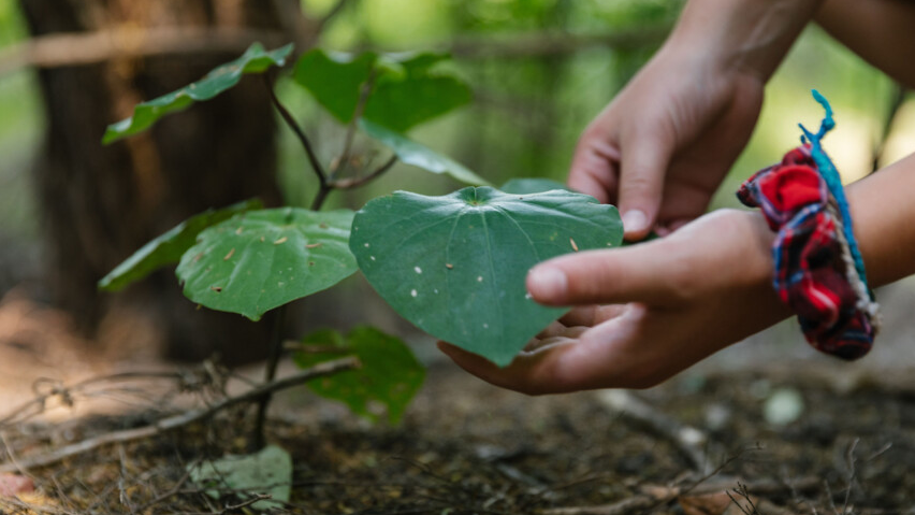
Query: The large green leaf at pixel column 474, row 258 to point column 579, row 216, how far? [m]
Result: 0.060 meters or so.
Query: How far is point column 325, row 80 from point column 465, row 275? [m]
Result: roughly 0.230 meters
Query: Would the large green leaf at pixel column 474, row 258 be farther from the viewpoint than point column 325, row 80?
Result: No
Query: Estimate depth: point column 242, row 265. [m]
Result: About 0.418 meters.
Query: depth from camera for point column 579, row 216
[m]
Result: I'd say 0.401 meters.
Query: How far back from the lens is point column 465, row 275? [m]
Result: The camera is 0.368 meters from point column 465, row 275.
